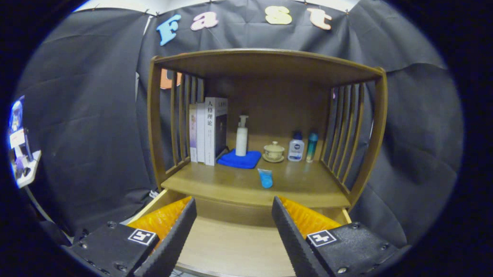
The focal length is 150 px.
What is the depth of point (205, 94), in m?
0.64
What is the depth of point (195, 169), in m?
0.49
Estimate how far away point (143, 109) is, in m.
1.02
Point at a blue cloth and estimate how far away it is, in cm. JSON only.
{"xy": [245, 162], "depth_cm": 54.6}
